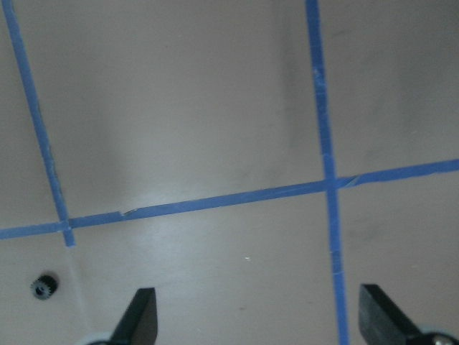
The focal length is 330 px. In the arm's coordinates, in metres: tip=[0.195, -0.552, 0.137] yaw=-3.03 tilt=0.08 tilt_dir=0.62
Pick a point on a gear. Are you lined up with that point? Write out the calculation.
Gear: pixel (44, 287)
Going straight down, the gripper lands at: (254, 213)
Error right in the picture ~ -0.204 m
Error up in the picture ~ -0.071 m
Picture right, in the arm's axes = (cos(yaw), sin(yaw)) = (cos(-3.03), sin(-3.03)) = (-0.994, -0.111)
Picture up, in the arm's axes = (-sin(yaw), cos(yaw)) = (0.111, -0.994)
Move = error right * picture right + error up * picture up = -0.204 * (-0.994, -0.111) + (-0.071) * (0.111, -0.994) = (0.195, 0.093) m
New position = tip + move = (0.195, -0.552) + (0.195, 0.093) = (0.390, -0.459) m
Length of the move = sqrt(0.195**2 + 0.093**2) = 0.216 m
Lined up (within 0.02 m)? 0.216 >= 0.02, so no
